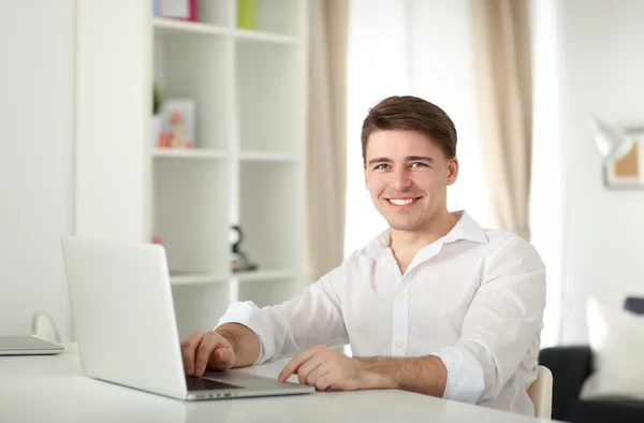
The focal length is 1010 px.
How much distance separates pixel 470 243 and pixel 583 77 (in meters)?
4.02

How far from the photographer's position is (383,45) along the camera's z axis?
17.9 ft

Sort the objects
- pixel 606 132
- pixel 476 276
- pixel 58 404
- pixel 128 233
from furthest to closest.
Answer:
pixel 606 132 → pixel 128 233 → pixel 476 276 → pixel 58 404

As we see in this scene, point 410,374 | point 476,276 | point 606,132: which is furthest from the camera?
point 606,132

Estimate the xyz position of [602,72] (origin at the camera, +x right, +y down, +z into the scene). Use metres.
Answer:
(1.71, -0.85, 6.15)

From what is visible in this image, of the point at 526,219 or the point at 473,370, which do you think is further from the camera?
the point at 526,219

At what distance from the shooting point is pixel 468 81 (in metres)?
5.82

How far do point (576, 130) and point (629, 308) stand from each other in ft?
4.23

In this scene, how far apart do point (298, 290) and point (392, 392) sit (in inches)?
100

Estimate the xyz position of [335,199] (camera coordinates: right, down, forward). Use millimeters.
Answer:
(67, -61, 5023)

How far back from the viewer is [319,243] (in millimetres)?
5000

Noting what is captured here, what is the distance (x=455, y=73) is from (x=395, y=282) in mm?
3401

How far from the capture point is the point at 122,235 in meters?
3.89

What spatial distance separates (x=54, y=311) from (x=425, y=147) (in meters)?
2.13

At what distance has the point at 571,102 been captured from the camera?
6.21 m

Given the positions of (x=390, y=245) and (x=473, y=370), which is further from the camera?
(x=390, y=245)

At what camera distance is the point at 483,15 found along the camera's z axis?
19.1ft

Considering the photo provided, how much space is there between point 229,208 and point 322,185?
905 millimetres

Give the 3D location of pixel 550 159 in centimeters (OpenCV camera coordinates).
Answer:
(139, -32, 615)

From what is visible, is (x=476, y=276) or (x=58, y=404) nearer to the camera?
(x=58, y=404)

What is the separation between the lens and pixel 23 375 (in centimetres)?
202

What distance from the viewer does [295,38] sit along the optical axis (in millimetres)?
4406

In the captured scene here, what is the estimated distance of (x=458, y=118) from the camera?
5785 mm
